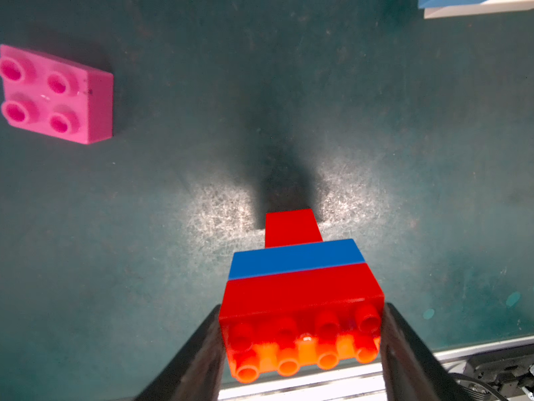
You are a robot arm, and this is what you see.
Say the depth of the blue brick near 319,255. Report lengths in centimeters. about 9.9 cm
What's the horizontal offset of the pink brick near 57,92 from the tool tip in this view? Report lengths in centimeters. left: 10.8 cm
Depth of the pink brick near 57,92 from the viewer? Report lengths in centimeters. about 9.9 cm
Side offset from my fingertips to the blue brick near 319,255? Report lengths in centimeters. right: 0.8 cm
My camera shows the blue brick near 319,255; should I move up or down in this frame to point straight at it? up
